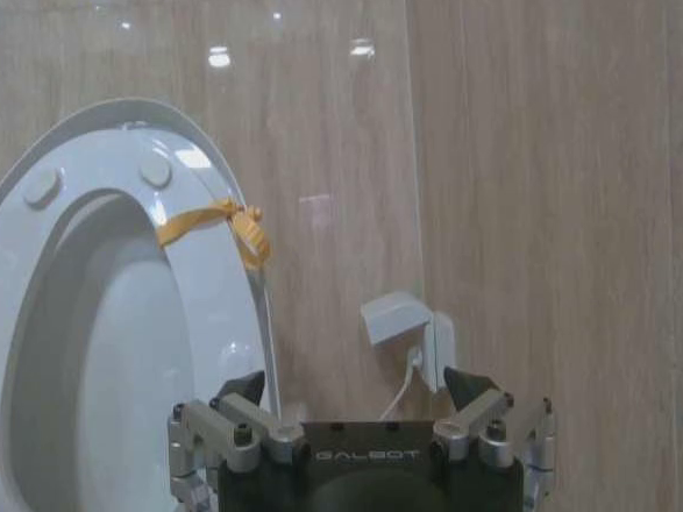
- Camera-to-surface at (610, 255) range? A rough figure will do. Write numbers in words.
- thirty-three centimetres
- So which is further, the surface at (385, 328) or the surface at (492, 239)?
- the surface at (385, 328)
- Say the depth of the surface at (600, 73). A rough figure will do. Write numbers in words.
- thirty-three centimetres
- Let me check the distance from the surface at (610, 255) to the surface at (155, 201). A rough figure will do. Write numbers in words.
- forty-seven centimetres
